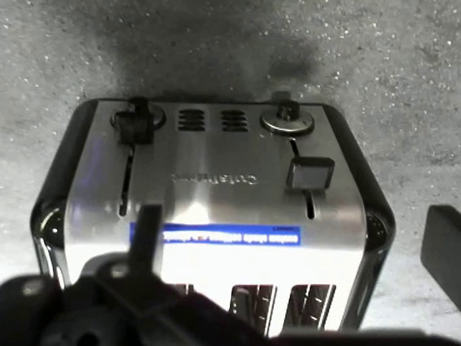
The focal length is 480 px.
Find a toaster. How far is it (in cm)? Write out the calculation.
Position in the image: (214, 201)
Edges: (53, 161), (392, 242)
Size in pixels = √((392 - 53)² + (242 - 161)²) = 349 px
True size ≈ 27.2 cm
Depth = focal length × true size / size in pixels = 480 × 27.2 / 349 = 37.4 cm
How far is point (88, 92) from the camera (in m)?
0.481
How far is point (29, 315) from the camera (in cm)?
9.8
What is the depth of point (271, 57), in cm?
47.0
